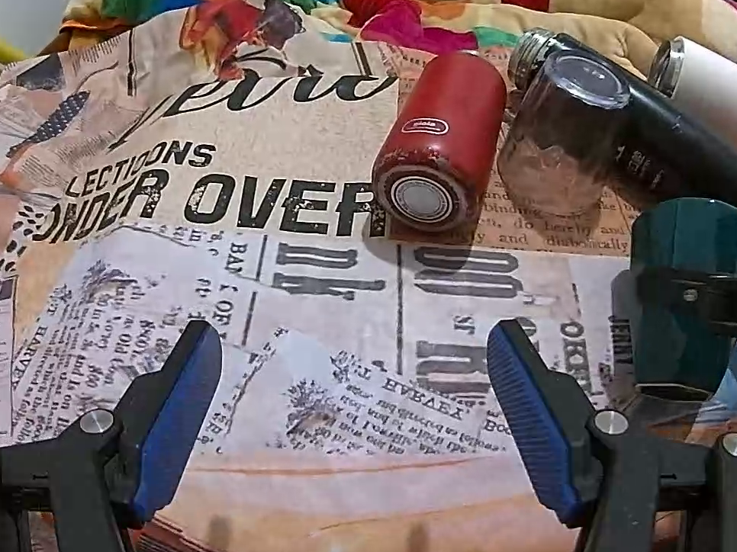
- From the camera's view, compared with the red bottle, is the dark teal cup right or left?
A: left
B: right
- B
- From this view, does the red bottle appear narrower than 9 centimetres?
A: No
B: Yes
- B
